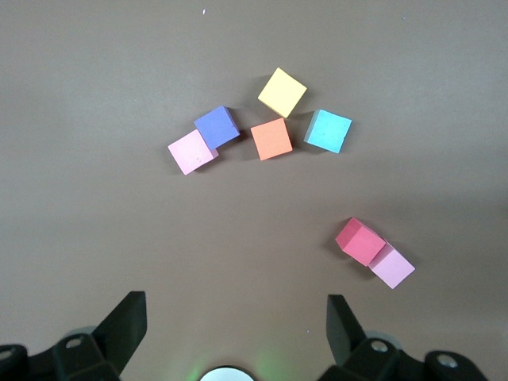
Edge to edge, the orange block near (271,135) spans 5.8 centimetres.
The real width of the pale pink block near (191,152) is roughly 6.1 centimetres.
In camera coordinates, the pale pink block near (191,152) has a depth of 55.2 centimetres.
